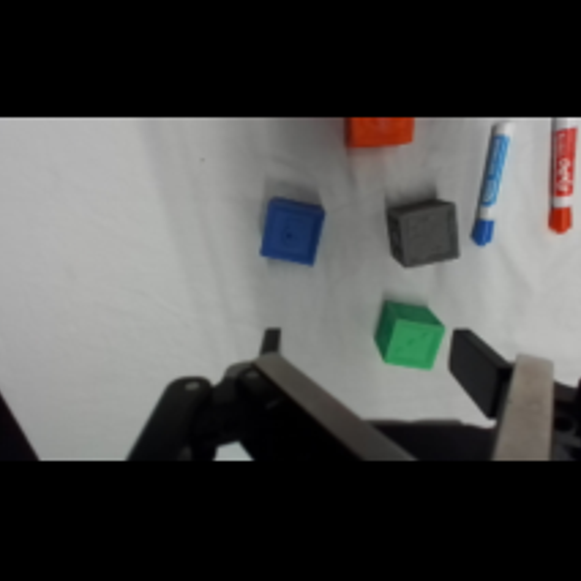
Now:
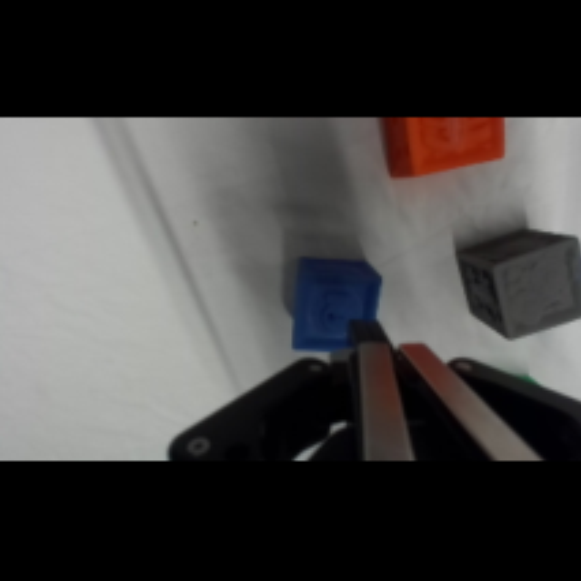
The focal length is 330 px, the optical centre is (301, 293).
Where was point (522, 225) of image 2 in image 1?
[433, 195]
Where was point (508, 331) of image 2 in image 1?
[406, 262]
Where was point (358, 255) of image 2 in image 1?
[317, 201]
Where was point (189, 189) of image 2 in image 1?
[201, 134]
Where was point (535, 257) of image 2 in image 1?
[427, 213]
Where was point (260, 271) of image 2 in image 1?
[245, 203]
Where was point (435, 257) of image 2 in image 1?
[370, 211]
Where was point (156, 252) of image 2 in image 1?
[171, 178]
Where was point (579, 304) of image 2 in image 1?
[454, 249]
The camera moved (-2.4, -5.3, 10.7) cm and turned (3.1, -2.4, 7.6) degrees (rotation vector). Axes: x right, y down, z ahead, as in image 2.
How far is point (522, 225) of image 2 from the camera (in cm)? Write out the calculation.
Match in image 1: (433, 195)
Lens distortion: small
Without the rotation = (433, 195) rotated by (-3.1, 2.4, -7.6) degrees = (434, 195)
Disparity in x = 434 - 522 = -88 px
Pixels from centre = 434 - 301 = 133 px
Depth = (focal length · move right - pixels from centre · move ahead) / disparity = (330 · (-2.4) - 133 · 10.7) / (-88) = (-792 - 1423.1) / (-88) = -2215.1 / (-88) = 25.2 cm
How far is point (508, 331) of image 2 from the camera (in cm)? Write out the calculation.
Match in image 1: (406, 262)
Lens distortion: small
Without the rotation = (406, 262) rotated by (-3.1, 2.4, -7.6) degrees = (417, 265)
Disparity in x = 417 - 508 = -91 px
Pixels from centre = 417 - 301 = 116 px
Depth = (focal length · move right - pixels from centre · move ahead) / disparity = (330 · (-2.4) - 116 · 10.7) / (-91) = (-792 - 1241.2) / (-91) = -2033.2 / (-91) = 22.3 cm
